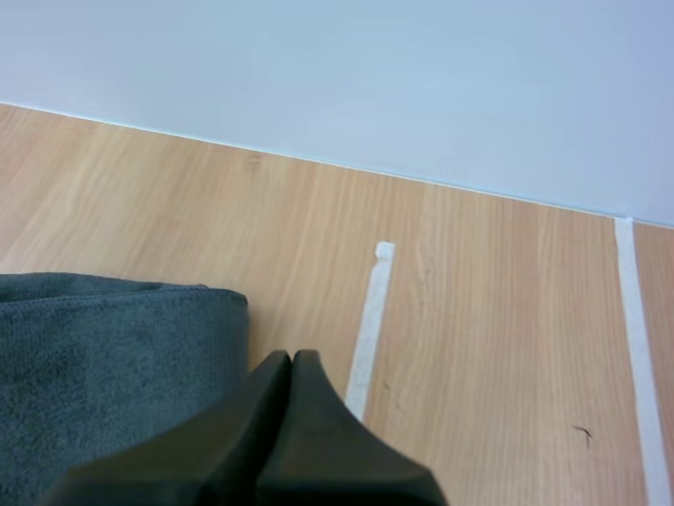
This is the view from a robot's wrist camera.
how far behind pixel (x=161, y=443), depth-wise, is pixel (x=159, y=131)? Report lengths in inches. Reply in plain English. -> I'd say 10.2 inches.
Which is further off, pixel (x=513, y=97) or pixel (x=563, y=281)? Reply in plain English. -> That's pixel (x=563, y=281).
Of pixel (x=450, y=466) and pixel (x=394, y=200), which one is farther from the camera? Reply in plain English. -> My answer is pixel (x=394, y=200).
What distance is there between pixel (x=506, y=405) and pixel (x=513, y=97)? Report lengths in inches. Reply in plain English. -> Approximately 6.8 inches.
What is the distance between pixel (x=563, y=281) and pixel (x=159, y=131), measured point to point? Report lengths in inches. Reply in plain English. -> About 12.5 inches apart.
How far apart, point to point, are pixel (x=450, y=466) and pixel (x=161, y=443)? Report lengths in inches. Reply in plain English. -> Roughly 7.7 inches in a straight line.
